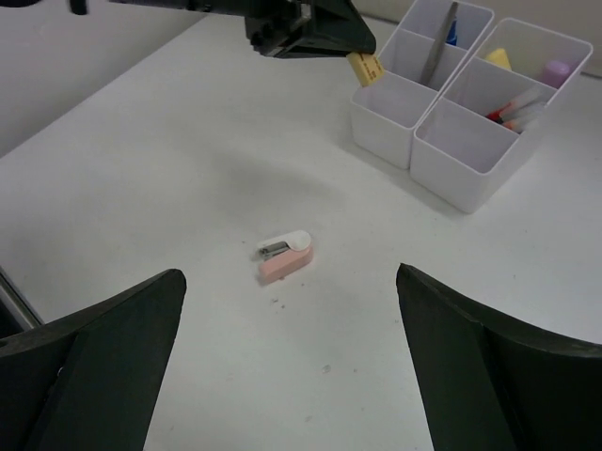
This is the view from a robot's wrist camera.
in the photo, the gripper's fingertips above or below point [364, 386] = above
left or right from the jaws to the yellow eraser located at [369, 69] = right
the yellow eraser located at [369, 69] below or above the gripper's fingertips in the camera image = above
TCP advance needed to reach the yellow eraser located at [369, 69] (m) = 0.23
